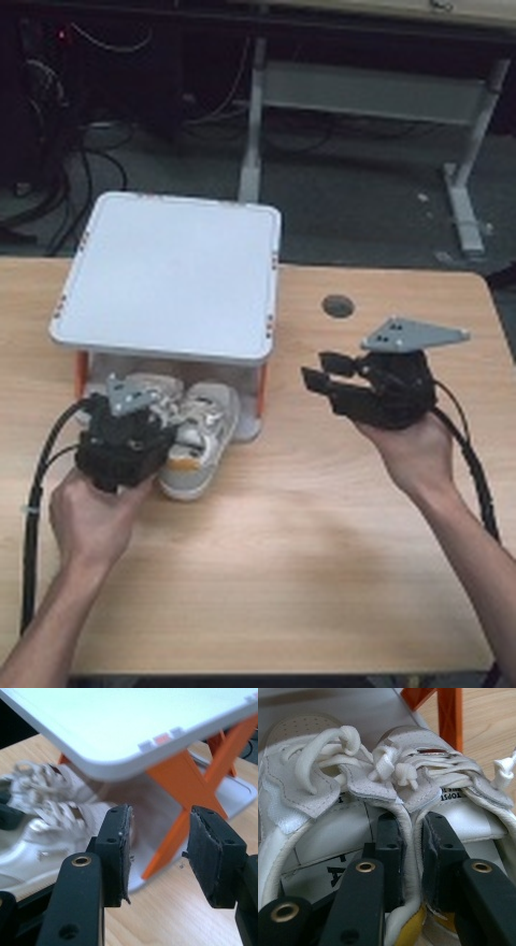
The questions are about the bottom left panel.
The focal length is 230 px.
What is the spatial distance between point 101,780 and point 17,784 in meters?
0.13

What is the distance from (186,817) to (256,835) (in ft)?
0.45

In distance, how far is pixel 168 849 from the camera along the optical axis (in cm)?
24.2

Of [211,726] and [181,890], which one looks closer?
[211,726]

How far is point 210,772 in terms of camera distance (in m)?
0.21

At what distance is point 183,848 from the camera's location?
11.12 inches

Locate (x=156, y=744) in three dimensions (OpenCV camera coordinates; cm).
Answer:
(1.7, -4.5, 14.4)

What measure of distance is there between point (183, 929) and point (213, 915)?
0.04 metres

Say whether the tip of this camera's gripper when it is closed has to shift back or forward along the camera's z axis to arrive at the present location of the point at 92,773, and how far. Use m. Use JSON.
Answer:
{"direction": "forward", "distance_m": 0.028}

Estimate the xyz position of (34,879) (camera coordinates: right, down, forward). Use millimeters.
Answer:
(-86, 58, 219)

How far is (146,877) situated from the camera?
0.823ft

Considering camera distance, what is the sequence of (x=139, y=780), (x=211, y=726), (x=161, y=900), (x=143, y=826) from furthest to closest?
1. (x=139, y=780)
2. (x=143, y=826)
3. (x=161, y=900)
4. (x=211, y=726)

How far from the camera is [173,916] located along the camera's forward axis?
238 mm

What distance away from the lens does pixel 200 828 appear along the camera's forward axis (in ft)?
0.28

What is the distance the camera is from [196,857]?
0.296 ft

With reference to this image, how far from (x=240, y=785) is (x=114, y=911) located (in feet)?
0.85

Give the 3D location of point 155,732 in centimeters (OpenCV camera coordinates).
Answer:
(1.8, -5.6, 15.5)

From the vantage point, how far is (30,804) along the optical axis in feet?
0.73

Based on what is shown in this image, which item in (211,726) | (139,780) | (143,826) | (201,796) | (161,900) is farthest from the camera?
(139,780)

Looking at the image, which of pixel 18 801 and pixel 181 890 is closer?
pixel 18 801

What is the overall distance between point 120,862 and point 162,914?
0.20 meters

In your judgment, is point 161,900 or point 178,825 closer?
point 178,825

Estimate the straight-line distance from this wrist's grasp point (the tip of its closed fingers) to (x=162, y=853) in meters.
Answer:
0.13

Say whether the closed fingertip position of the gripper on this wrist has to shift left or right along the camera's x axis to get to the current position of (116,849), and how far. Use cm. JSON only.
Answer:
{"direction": "left", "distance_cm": 1.8}

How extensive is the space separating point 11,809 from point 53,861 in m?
0.06

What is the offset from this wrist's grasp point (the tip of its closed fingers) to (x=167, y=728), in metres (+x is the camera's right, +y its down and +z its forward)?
(0.012, -0.067, 0.045)

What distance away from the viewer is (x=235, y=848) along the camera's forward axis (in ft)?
0.23
